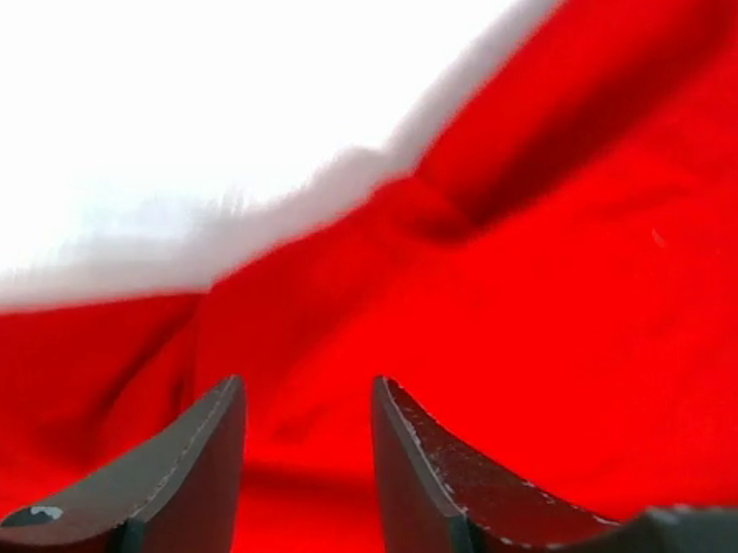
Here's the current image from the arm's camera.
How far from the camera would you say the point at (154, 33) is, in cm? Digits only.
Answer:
17.5
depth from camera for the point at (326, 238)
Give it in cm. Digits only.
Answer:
19.9
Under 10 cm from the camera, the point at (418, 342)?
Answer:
No.
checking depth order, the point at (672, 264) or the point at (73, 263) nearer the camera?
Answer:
point at (73, 263)
